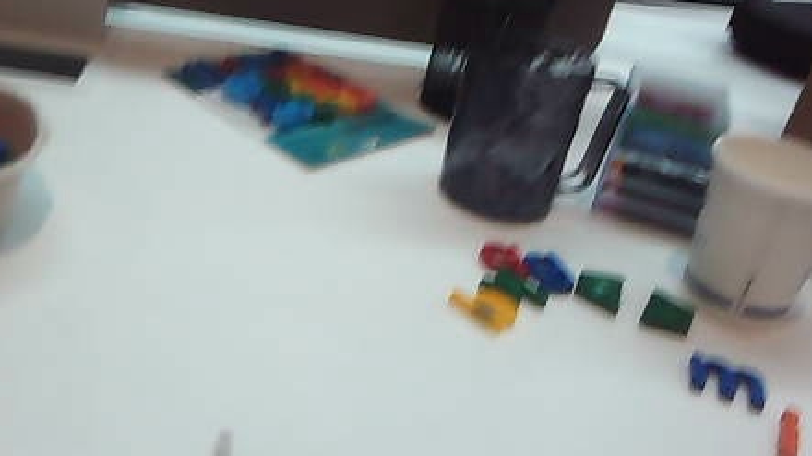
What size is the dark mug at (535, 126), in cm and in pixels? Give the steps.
Actual size ~ 11.3 cm
Opposite edges: (512, 220), (557, 41)
Apparent size = sqrt((557 - 512)**2 + (220 - 41)**2) = 185 px
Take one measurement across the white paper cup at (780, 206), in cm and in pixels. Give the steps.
Actual size ~ 9.5 cm
Opposite edges: (755, 312), (796, 141)
Apparent size = sqrt((796 - 755)**2 + (312 - 141)**2) = 176 px
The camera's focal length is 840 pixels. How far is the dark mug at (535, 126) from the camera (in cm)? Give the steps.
Distance from the camera = focal length * actual size / apparent size = 840 * 11.3 / 185 = 51.3 cm
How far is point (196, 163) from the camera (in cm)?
52.0
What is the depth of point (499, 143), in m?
0.491
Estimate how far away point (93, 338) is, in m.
0.363
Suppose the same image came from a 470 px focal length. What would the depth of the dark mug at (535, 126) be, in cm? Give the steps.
Distance from the camera = focal length * actual size / apparent size = 470 * 11.3 / 185 = 28.7 cm
